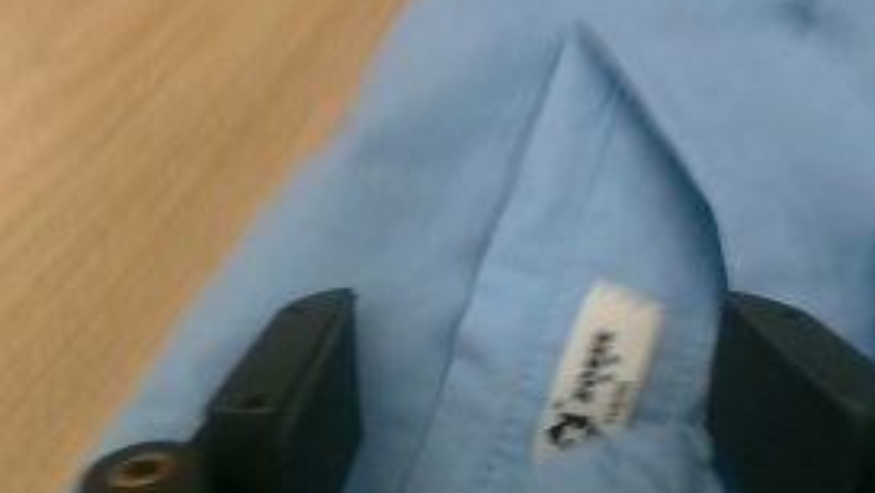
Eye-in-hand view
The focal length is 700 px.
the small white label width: 1.3 cm
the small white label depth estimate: 10.6 cm
